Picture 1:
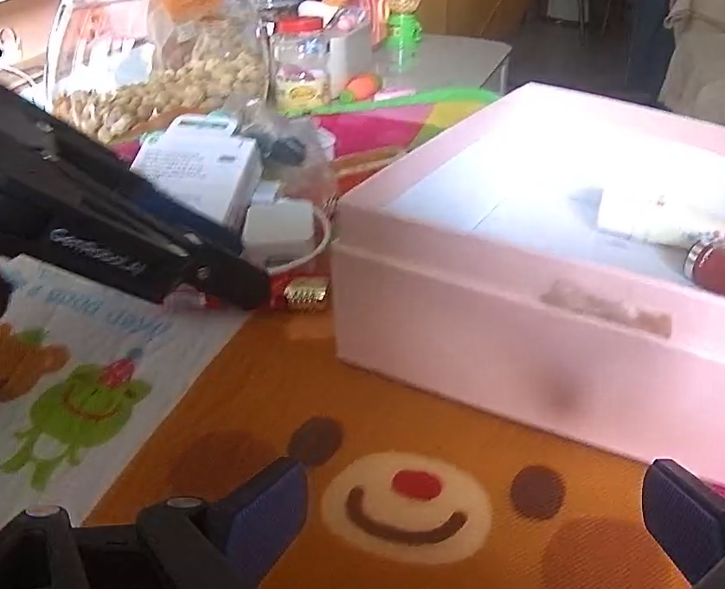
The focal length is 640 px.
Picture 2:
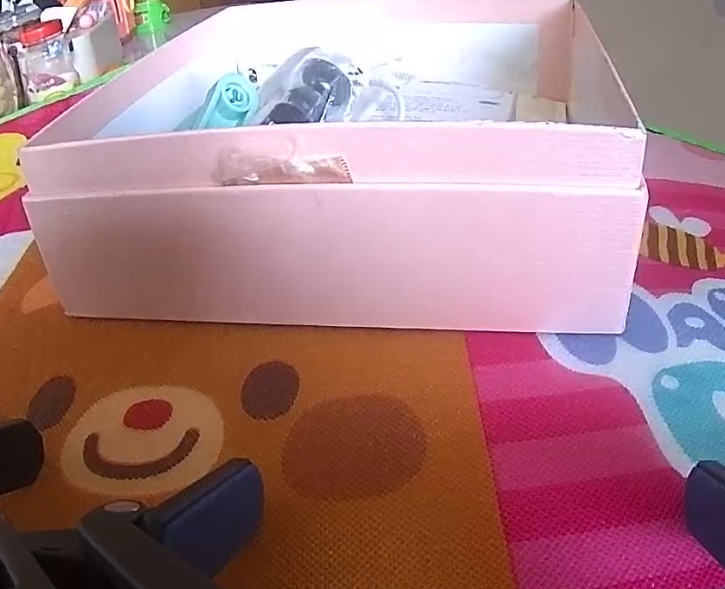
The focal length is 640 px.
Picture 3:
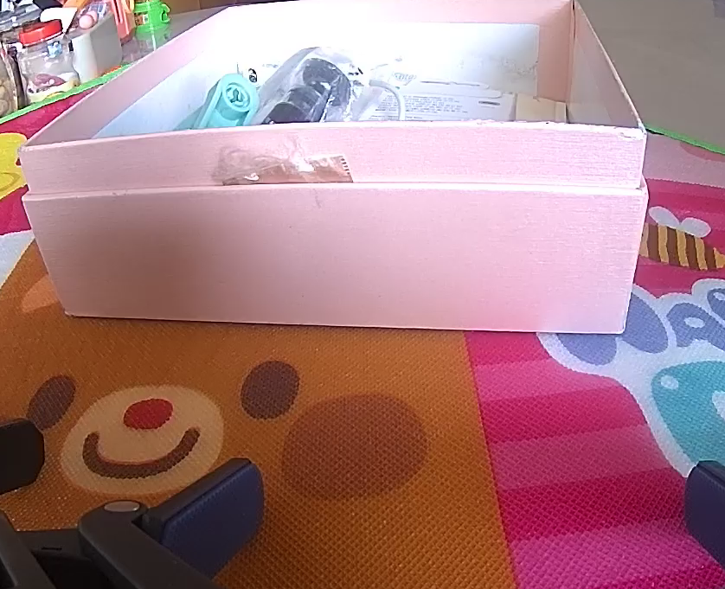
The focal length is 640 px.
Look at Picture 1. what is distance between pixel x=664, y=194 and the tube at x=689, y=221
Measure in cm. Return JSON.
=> {"answer_cm": 3.5}
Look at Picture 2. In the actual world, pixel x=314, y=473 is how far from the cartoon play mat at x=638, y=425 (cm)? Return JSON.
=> {"answer_cm": 8.6}
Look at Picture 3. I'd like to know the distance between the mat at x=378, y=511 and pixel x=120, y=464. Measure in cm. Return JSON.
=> {"answer_cm": 7.5}
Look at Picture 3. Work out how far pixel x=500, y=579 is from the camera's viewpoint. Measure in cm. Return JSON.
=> {"answer_cm": 12.8}
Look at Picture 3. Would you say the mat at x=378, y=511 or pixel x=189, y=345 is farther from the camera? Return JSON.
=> {"answer": "pixel x=189, y=345"}
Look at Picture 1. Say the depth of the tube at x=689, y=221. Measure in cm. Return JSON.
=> {"answer_cm": 29.9}
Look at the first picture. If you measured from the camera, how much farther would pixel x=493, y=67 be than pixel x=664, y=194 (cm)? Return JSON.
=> {"answer_cm": 83.0}
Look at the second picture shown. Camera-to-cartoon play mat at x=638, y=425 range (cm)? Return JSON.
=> {"answer_cm": 15.8}
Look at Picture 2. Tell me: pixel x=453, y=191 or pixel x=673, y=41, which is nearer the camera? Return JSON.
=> {"answer": "pixel x=453, y=191"}
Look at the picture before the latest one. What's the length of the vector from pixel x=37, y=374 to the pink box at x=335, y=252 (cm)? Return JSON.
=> {"answer_cm": 11.3}
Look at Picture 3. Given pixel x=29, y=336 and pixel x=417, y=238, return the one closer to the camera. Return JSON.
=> {"answer": "pixel x=417, y=238"}
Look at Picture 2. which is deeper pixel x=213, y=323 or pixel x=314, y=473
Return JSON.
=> {"answer": "pixel x=213, y=323"}
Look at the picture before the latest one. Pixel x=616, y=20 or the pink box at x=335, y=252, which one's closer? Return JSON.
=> {"answer": "pink box at x=335, y=252"}
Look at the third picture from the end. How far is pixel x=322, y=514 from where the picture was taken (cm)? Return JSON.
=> {"answer_cm": 18.9}
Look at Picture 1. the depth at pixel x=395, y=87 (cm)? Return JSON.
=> {"answer_cm": 100.5}
